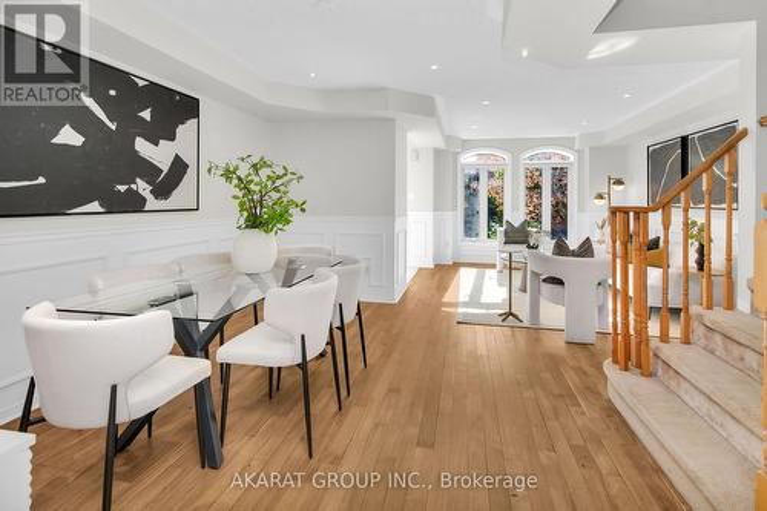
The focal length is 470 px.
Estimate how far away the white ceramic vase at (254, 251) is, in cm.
303.1
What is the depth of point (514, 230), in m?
5.559
